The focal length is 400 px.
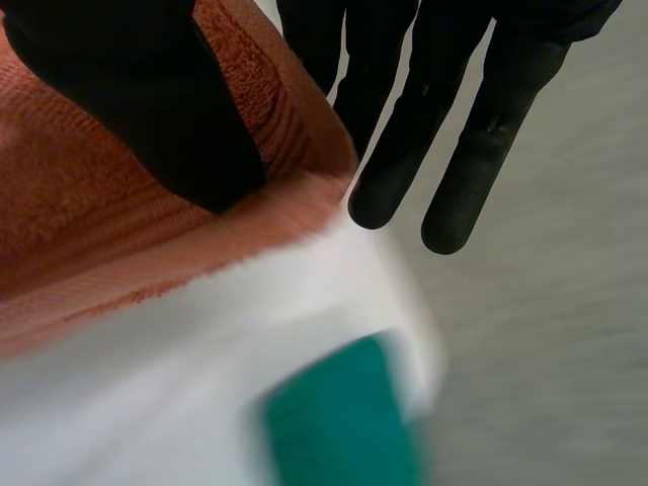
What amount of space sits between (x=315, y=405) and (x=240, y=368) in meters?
0.073

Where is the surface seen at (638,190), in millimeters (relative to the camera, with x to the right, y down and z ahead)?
(379, -58, 471)

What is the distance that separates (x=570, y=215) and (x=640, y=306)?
0.478ft

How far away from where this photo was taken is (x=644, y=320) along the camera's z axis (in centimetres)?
51.0

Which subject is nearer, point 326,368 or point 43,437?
point 43,437

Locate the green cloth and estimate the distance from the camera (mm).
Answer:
(339, 425), 328 mm

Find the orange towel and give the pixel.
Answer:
[90,223]

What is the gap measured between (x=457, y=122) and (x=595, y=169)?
0.180 m

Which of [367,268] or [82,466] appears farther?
[367,268]

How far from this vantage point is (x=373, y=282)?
23.00 inches

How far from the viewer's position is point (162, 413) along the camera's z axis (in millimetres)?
278

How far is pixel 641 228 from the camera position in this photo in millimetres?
482

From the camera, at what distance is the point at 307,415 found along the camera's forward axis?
30.4cm

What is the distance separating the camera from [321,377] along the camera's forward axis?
0.345m

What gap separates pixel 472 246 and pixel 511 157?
0.452 ft

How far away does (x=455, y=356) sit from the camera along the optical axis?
65.2cm

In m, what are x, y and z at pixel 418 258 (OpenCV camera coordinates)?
(0.156, 0.030, 0.634)

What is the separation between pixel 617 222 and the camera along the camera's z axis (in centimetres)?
49.3
